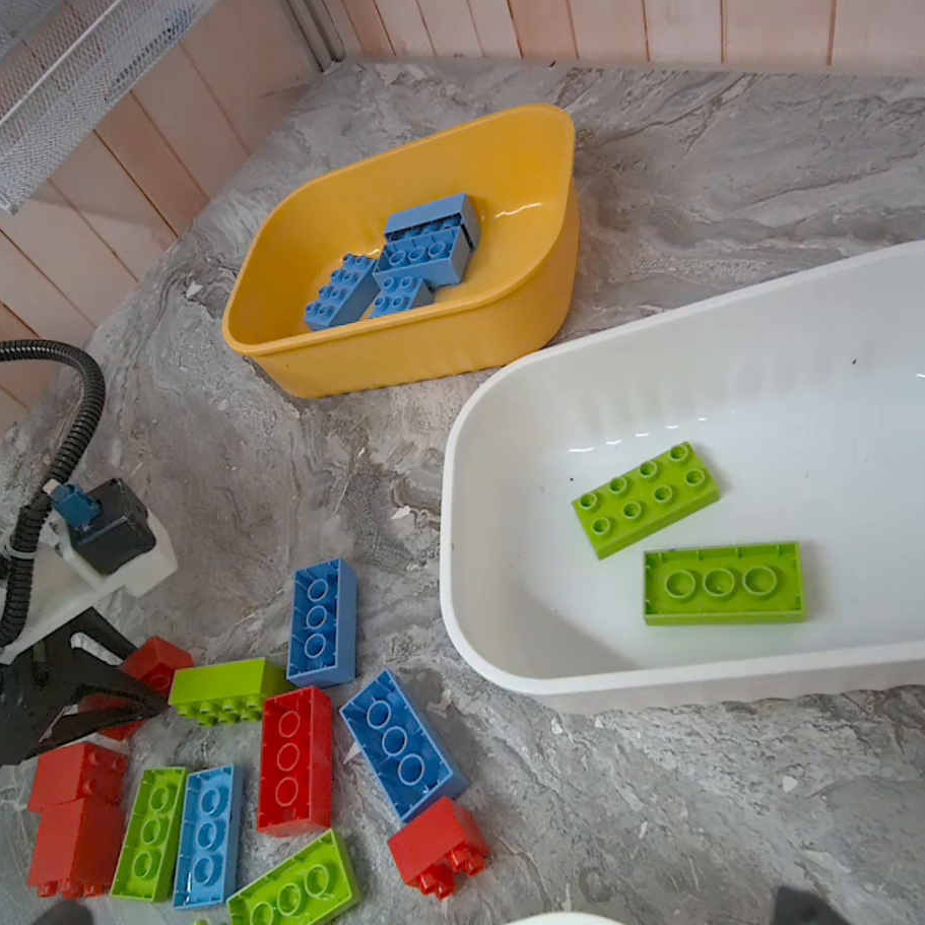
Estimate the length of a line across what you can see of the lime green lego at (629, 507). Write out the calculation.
Real span ~ 6.4 cm
Edge pixels: (585, 531), (705, 467)
Apparent span = sqrt((705 - 585)**2 + (531 - 467)**2) = 136 px
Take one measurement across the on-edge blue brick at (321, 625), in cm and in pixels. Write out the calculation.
Real span ~ 7.0 cm
Edge pixels: (321, 686), (323, 563)
Apparent span = sqrt((323 - 321)**2 + (686 - 563)**2) = 123 px
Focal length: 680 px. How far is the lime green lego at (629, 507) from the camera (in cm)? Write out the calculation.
Depth = focal length * real span / apparent span = 680 * 6.4 / 136 = 32.0 cm
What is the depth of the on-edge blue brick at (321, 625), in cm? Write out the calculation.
Depth = focal length * real span / apparent span = 680 * 7.0 / 123 = 38.7 cm
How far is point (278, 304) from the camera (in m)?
0.517
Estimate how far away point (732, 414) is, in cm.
34.0
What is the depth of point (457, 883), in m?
0.301
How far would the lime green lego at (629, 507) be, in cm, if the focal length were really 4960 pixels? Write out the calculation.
Depth = focal length * real span / apparent span = 4960 * 6.4 / 136 = 233.4 cm
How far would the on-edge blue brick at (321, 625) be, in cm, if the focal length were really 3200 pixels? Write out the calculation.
Depth = focal length * real span / apparent span = 3200 * 7.0 / 123 = 182.1 cm
